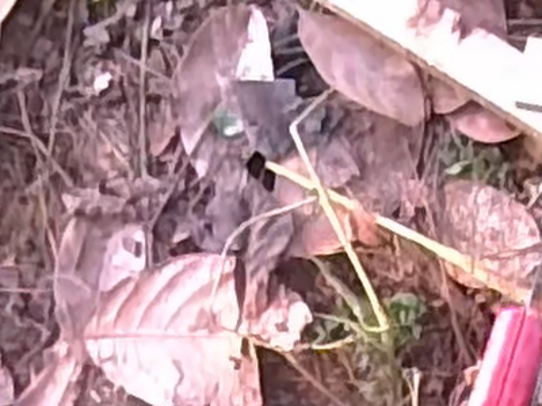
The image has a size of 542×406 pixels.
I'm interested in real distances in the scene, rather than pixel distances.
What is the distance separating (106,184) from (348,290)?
15.1 centimetres

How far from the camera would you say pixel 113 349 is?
54.6cm

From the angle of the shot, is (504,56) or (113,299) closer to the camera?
(504,56)

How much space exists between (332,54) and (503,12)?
9.6 centimetres

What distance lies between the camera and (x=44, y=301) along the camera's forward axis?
0.57 metres

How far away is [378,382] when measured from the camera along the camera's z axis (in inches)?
18.87

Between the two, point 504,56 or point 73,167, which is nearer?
point 504,56

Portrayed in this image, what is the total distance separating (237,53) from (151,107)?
0.192 ft

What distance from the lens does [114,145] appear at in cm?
56.3

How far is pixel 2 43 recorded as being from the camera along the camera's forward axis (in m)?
0.59

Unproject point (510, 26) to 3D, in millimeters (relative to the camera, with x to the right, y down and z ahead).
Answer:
(130, -96, 517)

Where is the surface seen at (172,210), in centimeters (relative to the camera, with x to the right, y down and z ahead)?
(-5.2, 0.4, 54.4)

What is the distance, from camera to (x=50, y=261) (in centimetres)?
57.0

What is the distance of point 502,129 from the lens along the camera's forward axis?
0.50 meters

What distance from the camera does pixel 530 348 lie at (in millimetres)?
303

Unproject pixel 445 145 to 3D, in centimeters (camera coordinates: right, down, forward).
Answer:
(9.2, -3.1, 50.6)

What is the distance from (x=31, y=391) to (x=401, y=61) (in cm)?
27.7

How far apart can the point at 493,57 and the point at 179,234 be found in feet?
0.64

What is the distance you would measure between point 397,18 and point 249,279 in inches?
6.21

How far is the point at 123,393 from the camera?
1.787 ft
